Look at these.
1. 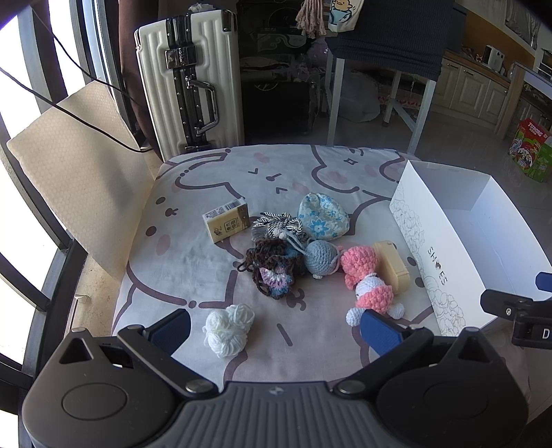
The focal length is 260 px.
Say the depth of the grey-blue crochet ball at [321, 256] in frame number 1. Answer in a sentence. The grey-blue crochet ball at [321, 256] in frame number 1 appears at a camera distance of 35.4cm.
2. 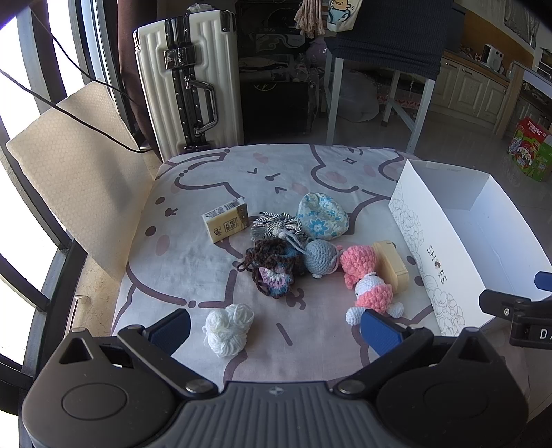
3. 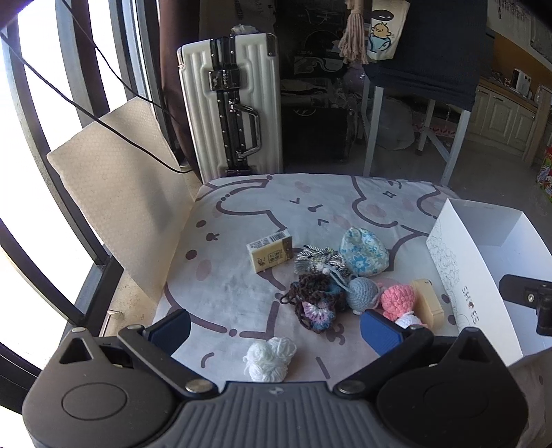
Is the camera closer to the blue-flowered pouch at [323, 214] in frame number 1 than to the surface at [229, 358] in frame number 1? no
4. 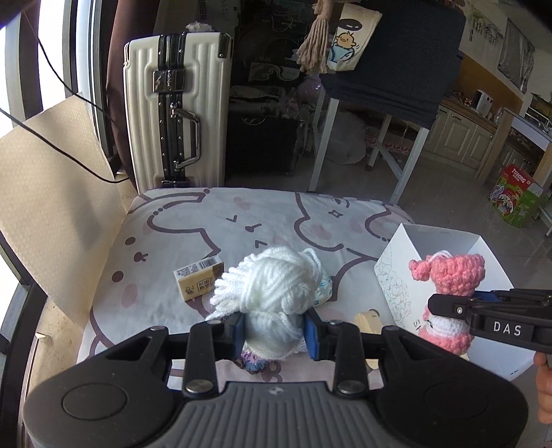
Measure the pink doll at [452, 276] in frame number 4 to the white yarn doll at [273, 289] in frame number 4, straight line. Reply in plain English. Straight-line distance, the pink doll at [452, 276] in frame number 4 to the white yarn doll at [273, 289] in frame number 4: 15.5cm.
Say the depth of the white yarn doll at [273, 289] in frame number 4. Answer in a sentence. The white yarn doll at [273, 289] in frame number 4 is at a depth of 12.2cm.
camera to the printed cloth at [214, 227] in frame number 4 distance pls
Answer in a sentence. The camera sees the printed cloth at [214, 227] in frame number 4 at a depth of 50.2cm.
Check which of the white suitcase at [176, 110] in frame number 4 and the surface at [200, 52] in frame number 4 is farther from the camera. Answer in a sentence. Between the white suitcase at [176, 110] in frame number 4 and the surface at [200, 52] in frame number 4, the more distant from the lens is the white suitcase at [176, 110] in frame number 4.
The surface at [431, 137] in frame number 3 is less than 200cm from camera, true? yes
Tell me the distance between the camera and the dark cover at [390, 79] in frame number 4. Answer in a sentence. The dark cover at [390, 79] in frame number 4 has a depth from the camera of 58.6cm.
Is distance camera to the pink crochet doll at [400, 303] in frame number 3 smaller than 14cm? no
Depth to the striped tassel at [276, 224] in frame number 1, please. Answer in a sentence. The camera is separated from the striped tassel at [276, 224] in frame number 1 by 41.2cm.
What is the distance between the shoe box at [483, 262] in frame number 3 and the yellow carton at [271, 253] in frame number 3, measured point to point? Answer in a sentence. The distance from the shoe box at [483, 262] in frame number 3 to the yellow carton at [271, 253] in frame number 3 is 34.5cm.
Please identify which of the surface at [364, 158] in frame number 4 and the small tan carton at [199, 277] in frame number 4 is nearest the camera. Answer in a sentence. Out of the surface at [364, 158] in frame number 4 and the small tan carton at [199, 277] in frame number 4, closest to the camera is the small tan carton at [199, 277] in frame number 4.
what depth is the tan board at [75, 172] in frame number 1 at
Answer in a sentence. From the lens, the tan board at [75, 172] in frame number 1 is about 31.3cm away.
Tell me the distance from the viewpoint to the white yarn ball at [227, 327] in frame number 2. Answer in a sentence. The z-distance from the camera to the white yarn ball at [227, 327] in frame number 2 is 30.2cm.
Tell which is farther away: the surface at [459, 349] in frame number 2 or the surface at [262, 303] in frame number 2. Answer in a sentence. Of the surface at [459, 349] in frame number 2 and the surface at [262, 303] in frame number 2, the more remote from the camera is the surface at [262, 303] in frame number 2.
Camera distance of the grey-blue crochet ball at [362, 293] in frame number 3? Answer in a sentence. From where the picture was taken, the grey-blue crochet ball at [362, 293] in frame number 3 is about 34.9cm away.
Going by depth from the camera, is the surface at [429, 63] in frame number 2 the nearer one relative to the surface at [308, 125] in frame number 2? yes
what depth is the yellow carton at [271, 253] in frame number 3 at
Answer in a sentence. The depth of the yellow carton at [271, 253] in frame number 3 is 42.9cm.
